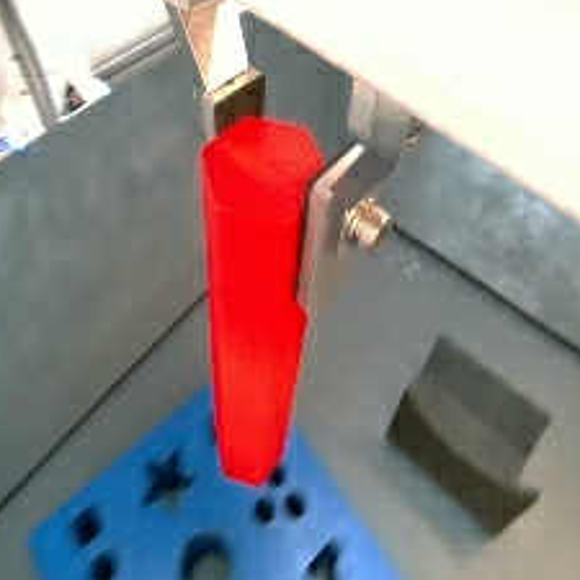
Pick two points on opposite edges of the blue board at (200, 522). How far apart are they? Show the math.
Real size ≈ 26.6 cm
Edges: (45, 522), (359, 522)
Size in the image = 359 - 45 = 314 px
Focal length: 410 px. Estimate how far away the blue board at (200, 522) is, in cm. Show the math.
Depth = focal length · real size / size in the image = 410 · 26.6 / 314 = 34.7 cm
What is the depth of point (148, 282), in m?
0.48
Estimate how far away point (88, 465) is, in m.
0.42
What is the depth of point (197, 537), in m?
0.34
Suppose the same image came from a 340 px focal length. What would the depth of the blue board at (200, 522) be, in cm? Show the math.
Depth = focal length · real size / size in the image = 340 · 26.6 / 314 = 28.8 cm
